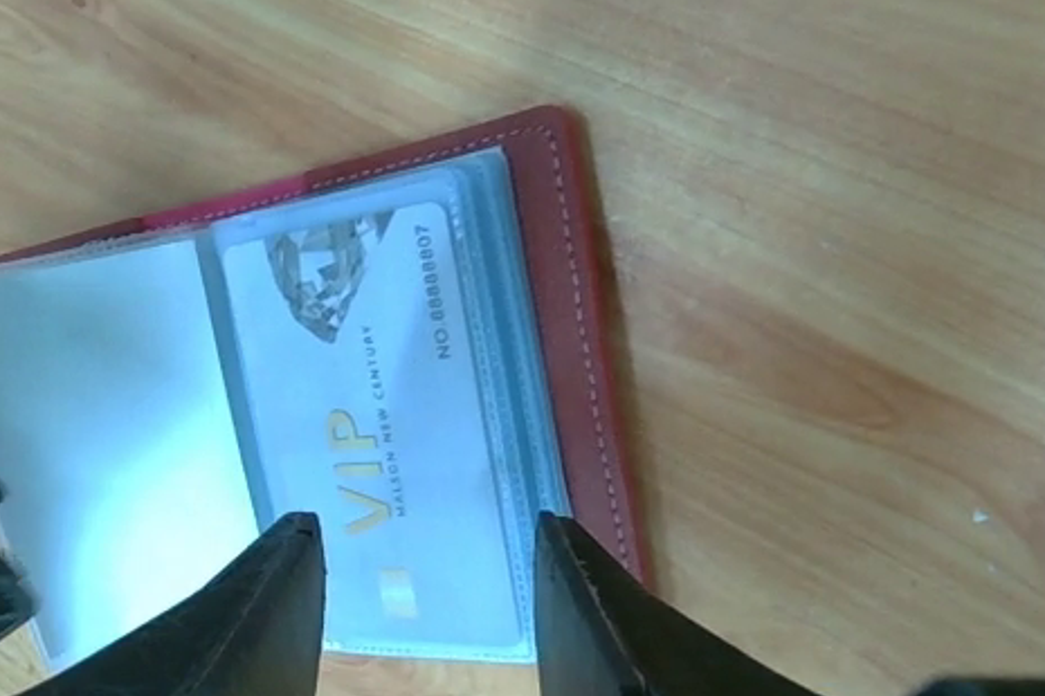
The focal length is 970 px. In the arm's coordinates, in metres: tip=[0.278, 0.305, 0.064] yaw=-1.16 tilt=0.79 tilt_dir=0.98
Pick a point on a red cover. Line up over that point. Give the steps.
Red cover: at (538, 133)
Going straight down, the gripper lands at: (491, 480)
Offset right in the picture ≈ 0.005 m
Offset up in the picture ≈ 0.062 m
Picture right, in the arm's axes = (cos(yaw), sin(yaw)) = (cos(-1.16), sin(-1.16)) = (0.399, -0.917)
Picture up, in the arm's axes = (-sin(yaw), cos(yaw)) = (0.917, 0.399)
Move = offset right × picture right + offset up × picture up = 0.005 × (0.399, -0.917) + 0.062 × (0.917, 0.399) = (0.059, 0.020) m
New position = tip + move = (0.278, 0.305) + (0.059, 0.020) = (0.337, 0.325) m
Distance to move = √(0.059² + 0.020²) = 0.062 m
Lined up to begin with (within 0.02 m)? 0.062 ≥ 0.02, so no
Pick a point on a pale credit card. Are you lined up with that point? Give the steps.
Pale credit card: at (367, 441)
Going straight down, the gripper lands at: (491, 480)
Offset right in the picture ≈ -0.027 m
Offset up in the picture ≈ 0.004 m
Picture right, in the arm's axes = (cos(yaw), sin(yaw)) = (cos(-1.16), sin(-1.16)) = (0.399, -0.917)
Picture up, in the arm's axes = (-sin(yaw), cos(yaw)) = (0.917, 0.399)
Move = offset right × picture right + offset up × picture up = -0.027 × (0.399, -0.917) + 0.004 × (0.917, 0.399) = (-0.007, 0.026) m
New position = tip + move = (0.278, 0.305) + (-0.007, 0.026) = (0.271, 0.331) m
Distance to move = √((-0.007)² + 0.026²) = 0.027 m
Lined up (within 0.02 m)? 0.027 ≥ 0.02, so no
